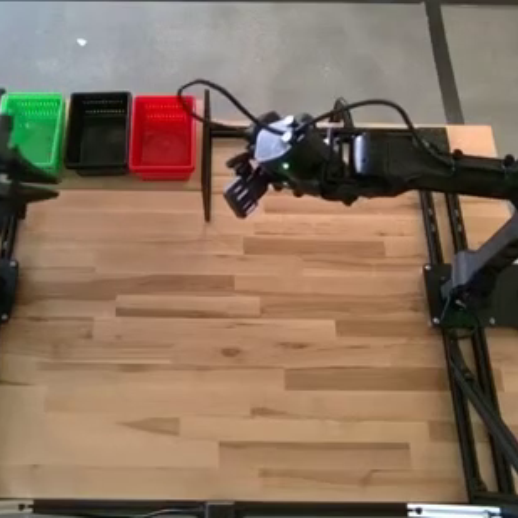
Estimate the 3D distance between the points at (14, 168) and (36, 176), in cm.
3.2
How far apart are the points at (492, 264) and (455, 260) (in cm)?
10.3
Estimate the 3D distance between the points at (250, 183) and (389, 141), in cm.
19.5
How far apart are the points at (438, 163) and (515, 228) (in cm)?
19.8
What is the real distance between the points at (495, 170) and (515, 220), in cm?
15.0
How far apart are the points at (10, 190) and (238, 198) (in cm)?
30.7
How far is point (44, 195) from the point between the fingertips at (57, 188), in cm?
2.8
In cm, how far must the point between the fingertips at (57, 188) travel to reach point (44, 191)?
2.8
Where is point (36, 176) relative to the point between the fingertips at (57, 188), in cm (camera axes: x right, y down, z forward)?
-2.9, -1.6, -1.0
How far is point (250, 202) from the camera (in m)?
0.756
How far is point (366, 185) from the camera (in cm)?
64.0
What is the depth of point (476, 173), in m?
0.635
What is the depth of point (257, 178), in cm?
77.0
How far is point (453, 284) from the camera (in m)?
0.921
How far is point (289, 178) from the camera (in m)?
0.726
